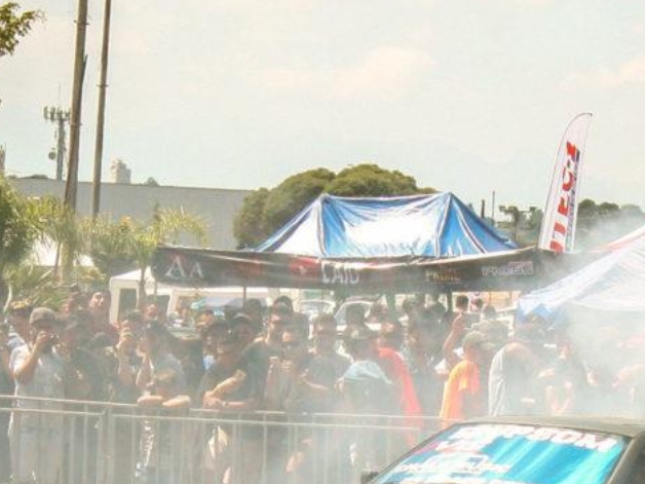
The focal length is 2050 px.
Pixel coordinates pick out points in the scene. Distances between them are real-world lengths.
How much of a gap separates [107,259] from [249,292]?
17.2 feet

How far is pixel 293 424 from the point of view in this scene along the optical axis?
1404 centimetres

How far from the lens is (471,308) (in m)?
44.0

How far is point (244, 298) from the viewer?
28199 mm

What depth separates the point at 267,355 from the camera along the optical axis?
15.3 metres

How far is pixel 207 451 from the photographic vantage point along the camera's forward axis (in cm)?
1422

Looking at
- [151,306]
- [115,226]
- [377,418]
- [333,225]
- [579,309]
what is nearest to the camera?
[377,418]

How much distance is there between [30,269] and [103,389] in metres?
23.9

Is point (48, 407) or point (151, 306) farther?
point (151, 306)

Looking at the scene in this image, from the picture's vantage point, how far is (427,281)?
73.8ft

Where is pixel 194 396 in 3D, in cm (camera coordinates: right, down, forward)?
(-105, 126, 1676)

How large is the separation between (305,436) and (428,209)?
13.3m

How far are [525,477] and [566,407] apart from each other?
5.49 meters

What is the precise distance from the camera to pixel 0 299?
3629 cm

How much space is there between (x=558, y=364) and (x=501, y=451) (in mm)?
5713

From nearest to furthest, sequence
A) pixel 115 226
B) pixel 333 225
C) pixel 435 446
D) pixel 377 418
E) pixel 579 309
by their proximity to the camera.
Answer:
pixel 435 446 < pixel 377 418 < pixel 579 309 < pixel 333 225 < pixel 115 226

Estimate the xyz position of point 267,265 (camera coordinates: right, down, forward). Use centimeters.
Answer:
(-64, 27, 2377)

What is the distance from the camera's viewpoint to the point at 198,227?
5622cm

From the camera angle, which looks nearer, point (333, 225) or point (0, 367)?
point (0, 367)

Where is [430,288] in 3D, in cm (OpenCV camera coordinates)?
(119, 51, 2256)

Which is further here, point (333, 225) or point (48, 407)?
point (333, 225)

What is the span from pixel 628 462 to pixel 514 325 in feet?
21.4

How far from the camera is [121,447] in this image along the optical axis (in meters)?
14.3
